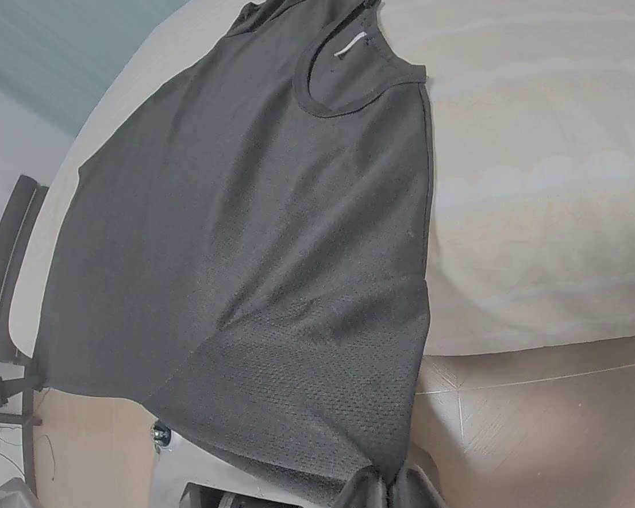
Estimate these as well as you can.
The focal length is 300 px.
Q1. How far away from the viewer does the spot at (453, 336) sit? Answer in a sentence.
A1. The spot at (453, 336) sits about 20.2 cm away.

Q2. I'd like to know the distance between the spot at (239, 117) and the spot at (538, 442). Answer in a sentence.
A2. They're about 60.0 cm apart.

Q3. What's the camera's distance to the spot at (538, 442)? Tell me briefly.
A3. Roughly 33.5 cm.

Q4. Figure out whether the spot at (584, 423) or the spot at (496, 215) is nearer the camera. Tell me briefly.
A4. The spot at (496, 215), I think.

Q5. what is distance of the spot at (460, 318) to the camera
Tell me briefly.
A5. 17.6 cm or so.

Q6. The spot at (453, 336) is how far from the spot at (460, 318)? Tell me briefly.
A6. Straight line: 3.4 cm.

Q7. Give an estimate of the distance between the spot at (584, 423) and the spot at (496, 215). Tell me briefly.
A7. Approximately 48.1 cm.

